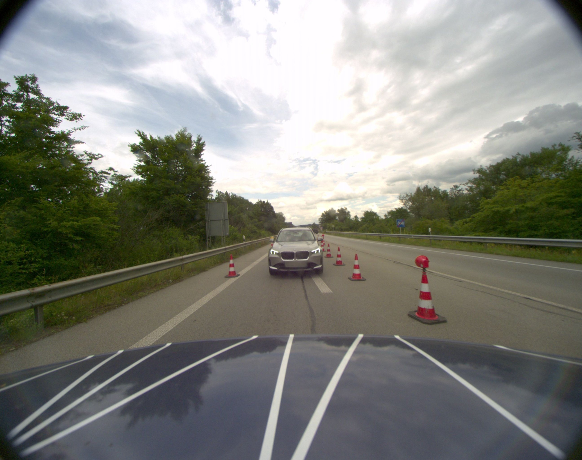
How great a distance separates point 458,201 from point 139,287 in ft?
250

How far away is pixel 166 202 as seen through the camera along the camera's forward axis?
12.7 meters

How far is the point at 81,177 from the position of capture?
6.25 metres

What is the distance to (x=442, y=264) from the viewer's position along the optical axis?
8428 millimetres

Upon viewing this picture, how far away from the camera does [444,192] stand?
60648 millimetres

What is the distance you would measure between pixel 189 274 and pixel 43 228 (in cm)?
407

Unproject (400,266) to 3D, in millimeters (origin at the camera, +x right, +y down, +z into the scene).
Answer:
(4499, 1410, 8463)

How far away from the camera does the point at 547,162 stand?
1515cm

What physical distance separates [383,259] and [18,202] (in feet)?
43.6

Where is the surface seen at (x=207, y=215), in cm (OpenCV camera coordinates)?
(-603, -120, 1460)

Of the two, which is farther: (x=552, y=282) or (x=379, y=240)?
(x=379, y=240)

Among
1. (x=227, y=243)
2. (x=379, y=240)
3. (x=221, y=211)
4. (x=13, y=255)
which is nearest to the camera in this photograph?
(x=13, y=255)

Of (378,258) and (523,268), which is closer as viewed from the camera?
(523,268)

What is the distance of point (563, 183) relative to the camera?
12.7 m

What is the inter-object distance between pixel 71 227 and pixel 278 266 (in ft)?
20.2

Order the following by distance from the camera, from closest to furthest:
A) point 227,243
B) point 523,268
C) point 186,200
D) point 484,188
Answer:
point 523,268 → point 186,200 → point 227,243 → point 484,188

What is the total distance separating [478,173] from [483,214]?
69190mm

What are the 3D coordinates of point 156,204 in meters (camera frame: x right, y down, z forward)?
(-8.64, -1.75, 13.05)

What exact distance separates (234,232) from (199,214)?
4.84 meters

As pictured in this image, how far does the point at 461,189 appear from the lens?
59.9m

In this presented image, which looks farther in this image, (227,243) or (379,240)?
(379,240)

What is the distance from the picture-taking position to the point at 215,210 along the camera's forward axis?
1460cm

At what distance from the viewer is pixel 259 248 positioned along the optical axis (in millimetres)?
18646
